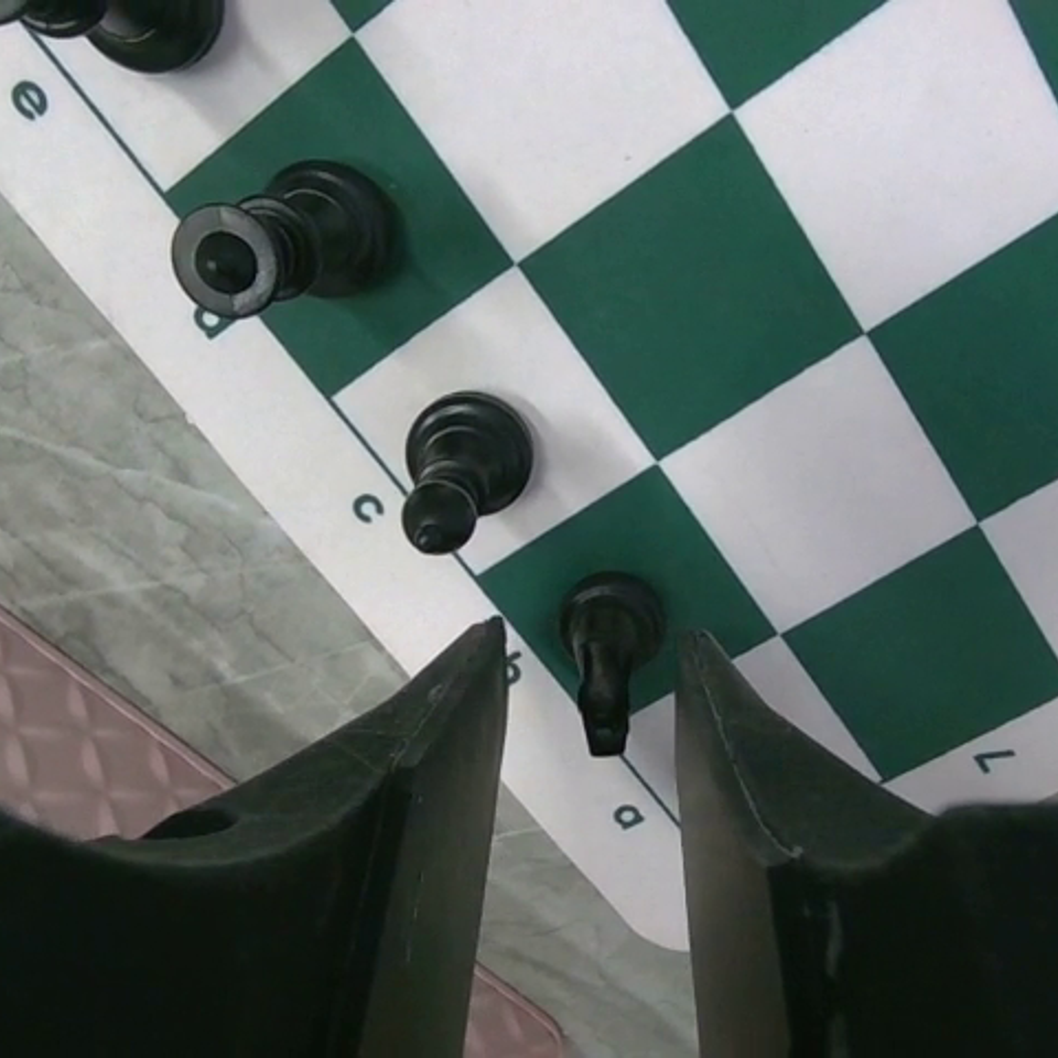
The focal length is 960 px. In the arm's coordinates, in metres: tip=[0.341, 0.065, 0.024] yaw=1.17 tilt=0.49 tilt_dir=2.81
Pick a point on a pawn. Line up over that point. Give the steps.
Pawn: pixel (609, 607)
Going straight down, the gripper lands at: (586, 644)
Error right in the image ≈ 0.003 m
Error up in the image ≈ 0.002 m
Image right, in the arm's axes = (cos(yaw), sin(yaw)) = (cos(1.17), sin(1.17)) = (0.390, 0.921)
Image up, in the arm's axes = (-sin(yaw), cos(yaw)) = (-0.921, 0.390)
Move = error right × image right + error up × image up = 0.003 × (0.390, 0.921) + 0.002 × (-0.921, 0.390) = (-0.001, 0.004) m
New position = tip + move = (0.341, 0.065) + (-0.001, 0.004) = (0.340, 0.069) m
Length of the move = √((-0.001)² + 0.004²) = 0.004 m
Lined up before the move (within 0.02 m)? 0.004 < 0.02, so yes
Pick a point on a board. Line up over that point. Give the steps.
Board: pixel (992, 309)
Going straight down, the gripper lands at: (586, 644)
Error right in the image ≈ 0.060 m
Error up in the image ≈ 0.049 m
Image right, in the arm's axes = (cos(yaw), sin(yaw)) = (cos(1.17), sin(1.17)) = (0.390, 0.921)
Image up, in the arm's axes = (-sin(yaw), cos(yaw)) = (-0.921, 0.390)
Move = error right × image right + error up × image up = 0.060 × (0.390, 0.921) + 0.049 × (-0.921, 0.390) = (-0.022, 0.074) m
New position = tip + move = (0.341, 0.065) + (-0.022, 0.074) = (0.319, 0.139) m
Length of the move = √((-0.022)² + 0.074²) = 0.077 m
Lined up before the move (within 0.02 m)? 0.077 ≥ 0.02, so no
